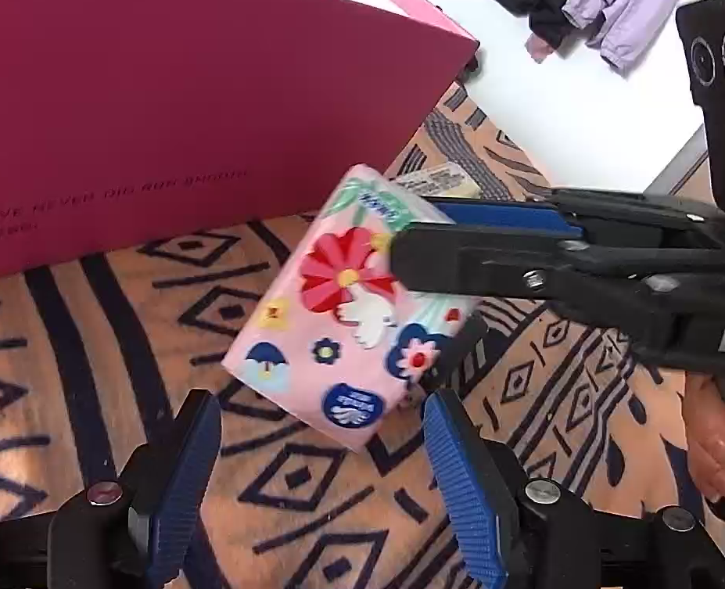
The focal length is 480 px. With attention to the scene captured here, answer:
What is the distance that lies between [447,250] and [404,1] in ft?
0.531

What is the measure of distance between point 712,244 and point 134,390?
19.1 centimetres

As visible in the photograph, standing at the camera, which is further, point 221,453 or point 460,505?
point 221,453

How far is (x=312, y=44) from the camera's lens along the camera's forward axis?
0.442ft

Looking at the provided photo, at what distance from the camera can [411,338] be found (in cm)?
13.6

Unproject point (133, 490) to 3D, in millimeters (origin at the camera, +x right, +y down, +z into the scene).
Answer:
(-40, 36, 75)

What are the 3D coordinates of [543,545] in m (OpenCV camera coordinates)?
(0.029, 0.039, 0.064)

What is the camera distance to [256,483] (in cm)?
13.7

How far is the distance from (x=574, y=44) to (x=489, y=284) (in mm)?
1567

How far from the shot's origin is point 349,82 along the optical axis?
0.163 meters

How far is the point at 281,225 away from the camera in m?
0.212

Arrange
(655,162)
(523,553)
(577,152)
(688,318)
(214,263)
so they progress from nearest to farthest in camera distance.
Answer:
(523,553)
(688,318)
(214,263)
(655,162)
(577,152)

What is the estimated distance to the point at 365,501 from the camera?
5.96 inches

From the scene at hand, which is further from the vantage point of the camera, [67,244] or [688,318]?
[67,244]

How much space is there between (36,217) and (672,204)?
220mm

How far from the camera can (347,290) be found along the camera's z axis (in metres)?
0.134

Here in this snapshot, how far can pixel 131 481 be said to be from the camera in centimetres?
7.7

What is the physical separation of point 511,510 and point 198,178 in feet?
0.459

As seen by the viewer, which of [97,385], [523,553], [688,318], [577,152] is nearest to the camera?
[523,553]

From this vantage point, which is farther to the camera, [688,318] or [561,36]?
[561,36]

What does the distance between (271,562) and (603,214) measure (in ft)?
0.511

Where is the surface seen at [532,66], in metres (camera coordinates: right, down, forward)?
(0.583, -0.755, 1.419)

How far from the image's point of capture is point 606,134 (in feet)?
4.282
